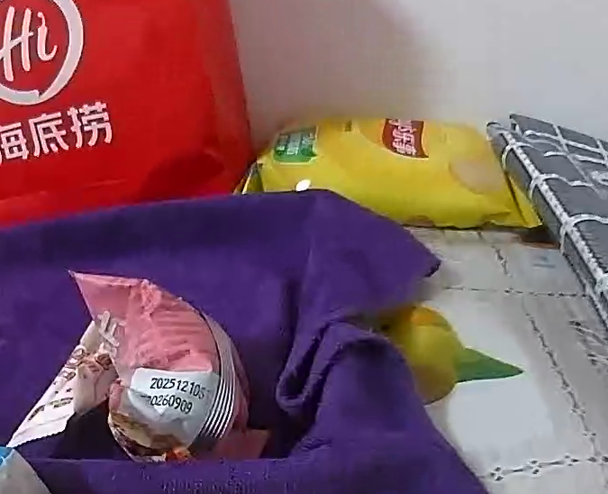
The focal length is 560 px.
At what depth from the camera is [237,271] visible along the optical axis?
0.300 meters

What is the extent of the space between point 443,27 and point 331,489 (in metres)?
0.360

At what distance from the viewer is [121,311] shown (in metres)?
0.189

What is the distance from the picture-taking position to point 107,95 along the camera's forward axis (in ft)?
1.018

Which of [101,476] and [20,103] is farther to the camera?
[20,103]

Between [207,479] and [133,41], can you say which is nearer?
[207,479]

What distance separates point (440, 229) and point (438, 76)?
14.5cm

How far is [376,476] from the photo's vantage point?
0.147 meters

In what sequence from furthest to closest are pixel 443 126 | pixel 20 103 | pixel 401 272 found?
pixel 443 126, pixel 20 103, pixel 401 272

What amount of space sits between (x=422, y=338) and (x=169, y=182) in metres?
0.181

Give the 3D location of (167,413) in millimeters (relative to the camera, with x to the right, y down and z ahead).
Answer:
(-39, 46, 149)

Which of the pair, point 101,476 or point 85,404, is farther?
point 85,404

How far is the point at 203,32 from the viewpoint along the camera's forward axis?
29.3 centimetres

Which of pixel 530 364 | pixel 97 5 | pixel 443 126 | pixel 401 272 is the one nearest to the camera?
pixel 530 364

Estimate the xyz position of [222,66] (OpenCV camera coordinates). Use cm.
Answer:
(-4.9, -11.6, 33.8)

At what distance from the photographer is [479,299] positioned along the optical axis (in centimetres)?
27.0

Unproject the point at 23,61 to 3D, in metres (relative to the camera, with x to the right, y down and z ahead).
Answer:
(-0.167, -0.125, 0.302)

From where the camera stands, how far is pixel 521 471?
0.569 ft

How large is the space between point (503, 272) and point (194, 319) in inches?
7.32

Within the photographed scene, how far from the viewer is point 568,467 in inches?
6.76

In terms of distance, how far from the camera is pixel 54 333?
27.0cm

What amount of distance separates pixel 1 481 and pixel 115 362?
65 millimetres

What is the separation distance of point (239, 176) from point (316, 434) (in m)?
0.229
